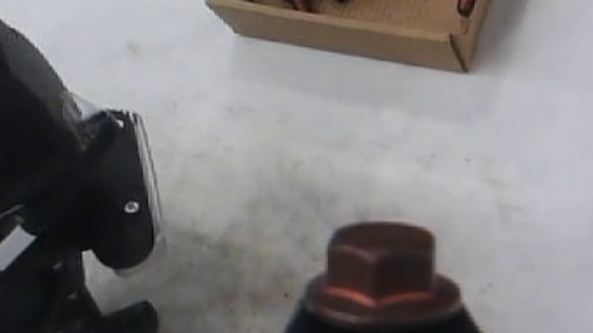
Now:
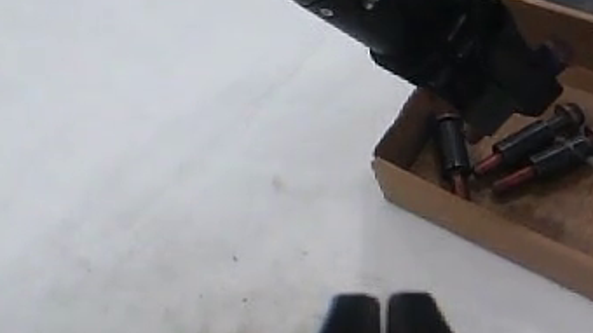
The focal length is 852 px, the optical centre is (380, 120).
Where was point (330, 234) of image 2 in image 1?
[193, 80]
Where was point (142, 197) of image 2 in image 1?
hidden
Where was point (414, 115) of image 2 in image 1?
out of view
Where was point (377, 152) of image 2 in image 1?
out of view
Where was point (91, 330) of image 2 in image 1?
out of view
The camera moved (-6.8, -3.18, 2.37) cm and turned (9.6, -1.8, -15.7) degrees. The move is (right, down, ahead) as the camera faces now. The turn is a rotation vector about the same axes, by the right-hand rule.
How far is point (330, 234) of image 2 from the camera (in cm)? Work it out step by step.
Match in image 1: (193, 80)
Lens distortion: small
Without the rotation = (193, 80) rotated by (-9.6, 1.8, 15.7) degrees = (219, 176)
Parallax in x = 219 - 330 = -111 px
Pixels from centre = 219 - 380 = -161 px
Depth = (focal length · move right - pixels from centre · move ahead) / parallax = (852 · (-6.8) - (-161) · 2.37) / (-111) = (-5793.6 - (-381.57)) / (-111) = -5412.03 / (-111) = 48.8 cm
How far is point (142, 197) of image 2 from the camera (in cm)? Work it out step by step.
Match in image 1: hidden, so can't triangulate
Depth ≈ 53.1 cm
